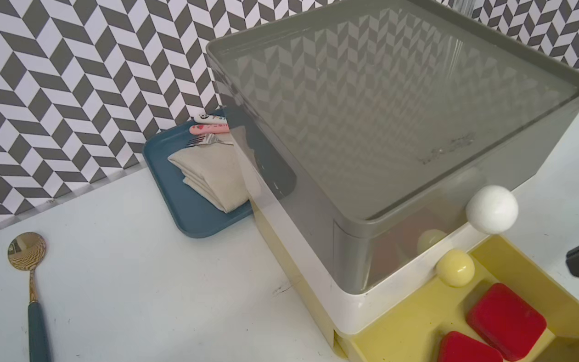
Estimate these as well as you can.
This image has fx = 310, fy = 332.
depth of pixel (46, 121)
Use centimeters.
43.1 centimeters
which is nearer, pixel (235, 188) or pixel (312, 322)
pixel (312, 322)
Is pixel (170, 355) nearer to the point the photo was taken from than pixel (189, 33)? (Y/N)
Y
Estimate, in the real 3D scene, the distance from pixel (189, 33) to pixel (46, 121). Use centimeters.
21.7 centimeters
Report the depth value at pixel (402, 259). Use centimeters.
19.0 centimeters
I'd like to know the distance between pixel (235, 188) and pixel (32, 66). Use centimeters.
26.6 centimeters
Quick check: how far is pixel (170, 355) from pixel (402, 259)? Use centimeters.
26.3 centimeters
